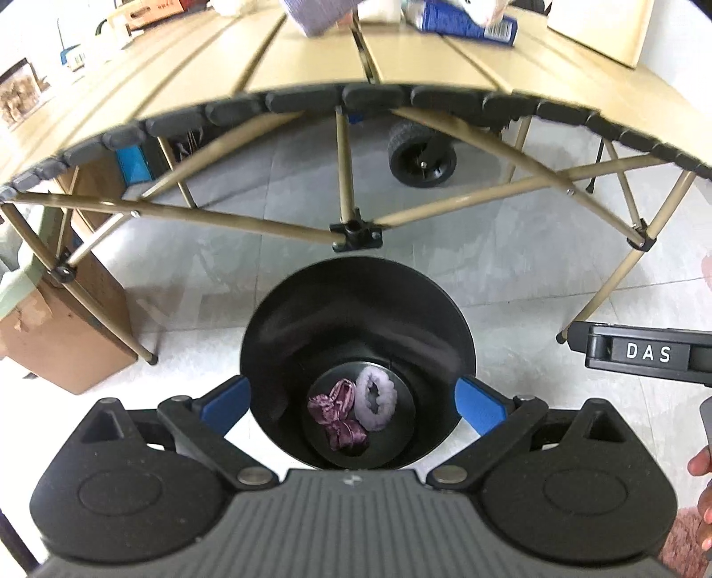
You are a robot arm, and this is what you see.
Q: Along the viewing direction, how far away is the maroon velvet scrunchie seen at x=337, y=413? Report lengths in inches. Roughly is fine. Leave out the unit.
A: 19
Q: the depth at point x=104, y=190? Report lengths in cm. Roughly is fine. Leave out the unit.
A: 77
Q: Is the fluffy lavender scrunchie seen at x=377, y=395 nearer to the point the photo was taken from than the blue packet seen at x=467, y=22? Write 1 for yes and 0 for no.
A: 0
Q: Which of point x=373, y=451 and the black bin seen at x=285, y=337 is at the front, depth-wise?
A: black bin seen at x=285, y=337
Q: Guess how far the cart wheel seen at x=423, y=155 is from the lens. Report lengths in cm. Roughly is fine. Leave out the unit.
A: 72
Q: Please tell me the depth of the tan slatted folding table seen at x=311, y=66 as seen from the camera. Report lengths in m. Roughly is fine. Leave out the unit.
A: 0.13
